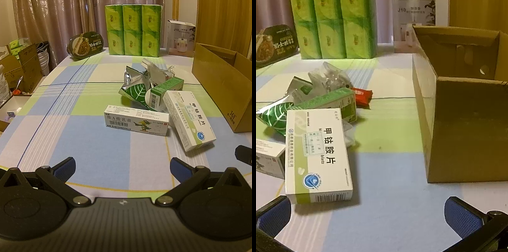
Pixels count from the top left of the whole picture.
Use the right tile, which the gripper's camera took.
Set the gripper width for the large white medicine box at (x=318, y=155): how wide is it, in millimetres?

69 mm

how far away is the open cardboard box at (x=497, y=119) from the camera in this shot
Use millimetres.

205 mm

Tell me how far into the scene the green leaf-print pouch at (x=276, y=115) sits, measured from the camera. Use millimetres.

370 mm

Measure how far the open cardboard box at (x=497, y=119) and the large white medicine box at (x=318, y=155) are from each other. Use millimetres.

193 mm

